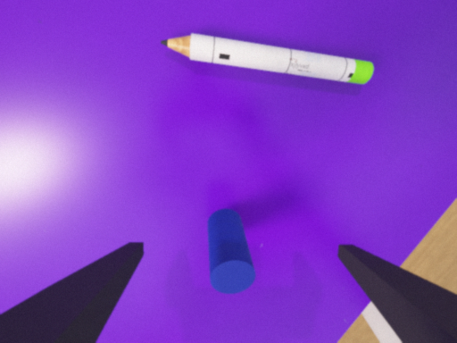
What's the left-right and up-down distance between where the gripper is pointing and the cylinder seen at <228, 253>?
Left: 6 millimetres, down: 24 millimetres.

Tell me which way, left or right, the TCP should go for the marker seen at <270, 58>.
Right.

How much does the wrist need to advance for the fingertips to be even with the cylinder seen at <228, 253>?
38 millimetres.

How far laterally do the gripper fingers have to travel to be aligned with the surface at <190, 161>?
Left: 37 millimetres.

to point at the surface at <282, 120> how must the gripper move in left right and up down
Right: 37 millimetres, up: 69 millimetres.

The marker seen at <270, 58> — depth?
156 millimetres.

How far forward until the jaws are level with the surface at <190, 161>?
78 millimetres.

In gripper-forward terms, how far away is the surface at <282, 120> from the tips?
77 millimetres.

